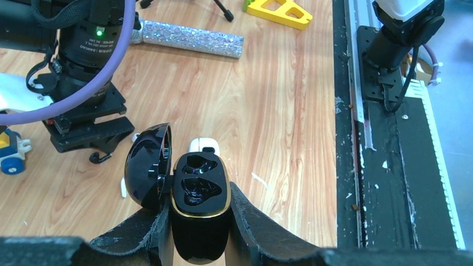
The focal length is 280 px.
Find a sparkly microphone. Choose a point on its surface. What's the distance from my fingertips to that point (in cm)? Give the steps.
Where the fingertips would meet: at (201, 186), depth ≈ 14.9 cm
Sparkly microphone: at (163, 34), depth ≈ 51.0 cm
Forward = object depth - fingertip depth = 51.0 - 14.9 = 36.1 cm
Right of the fingertips ≈ -7.2 cm
Down from the fingertips ≈ -23.6 cm
Total distance = sqrt(forward^2 + right^2 + down^2) = sqrt(36.1^2 + (-7.2)^2 + (-23.6)^2) = 43.7 cm
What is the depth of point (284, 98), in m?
0.486
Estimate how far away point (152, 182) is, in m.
0.094
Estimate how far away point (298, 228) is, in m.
0.375
